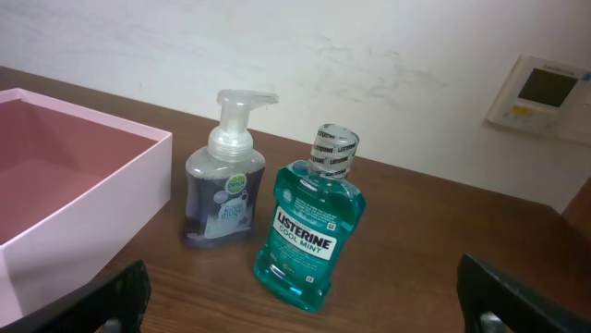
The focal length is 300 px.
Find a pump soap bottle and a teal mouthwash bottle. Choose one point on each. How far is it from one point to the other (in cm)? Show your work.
Pump soap bottle: pixel (224, 189), depth ~ 29.0 cm
Teal mouthwash bottle: pixel (309, 230), depth ~ 24.1 cm
Difference in the image plane ~ 8.5 cm
Depth difference = 29.0 - 24.1 = 4.9 cm
Distance = sqrt(difference in the image plane**2 + depth difference**2) = sqrt(8.5**2 + 4.9**2) = 9.8 cm
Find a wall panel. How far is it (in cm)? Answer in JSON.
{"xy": [542, 92], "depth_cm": 52.9}
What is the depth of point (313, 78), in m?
0.573
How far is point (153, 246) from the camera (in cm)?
31.1
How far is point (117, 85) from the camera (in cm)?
61.8
